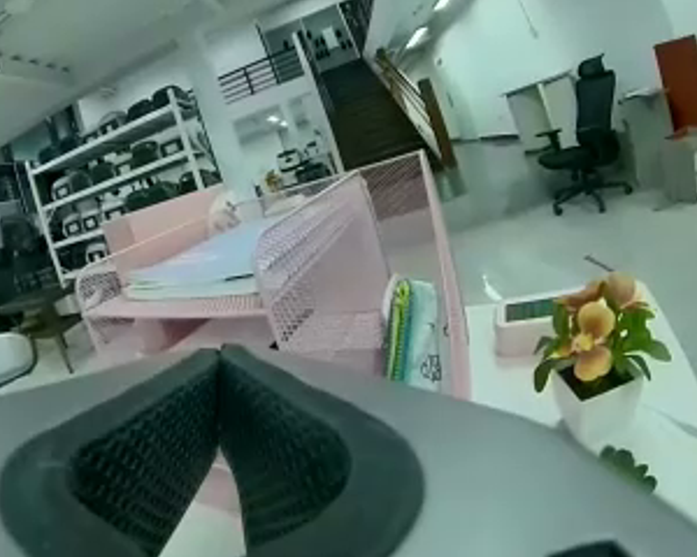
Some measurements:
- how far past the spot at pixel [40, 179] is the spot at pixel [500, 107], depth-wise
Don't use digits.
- one hundred forty-eight centimetres
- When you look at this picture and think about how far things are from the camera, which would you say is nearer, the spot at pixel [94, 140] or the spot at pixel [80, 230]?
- the spot at pixel [94, 140]
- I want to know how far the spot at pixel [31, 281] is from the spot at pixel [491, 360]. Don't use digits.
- four hundred twenty-four centimetres
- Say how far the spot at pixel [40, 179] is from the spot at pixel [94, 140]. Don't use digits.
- ninety-two centimetres
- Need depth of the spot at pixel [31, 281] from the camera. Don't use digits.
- two hundred eighty-five centimetres
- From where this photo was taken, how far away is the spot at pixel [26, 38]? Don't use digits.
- one hundred sixty-one centimetres
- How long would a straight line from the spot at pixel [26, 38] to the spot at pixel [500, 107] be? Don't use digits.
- five hundred twenty-four centimetres
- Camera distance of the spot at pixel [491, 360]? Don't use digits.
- fifty centimetres
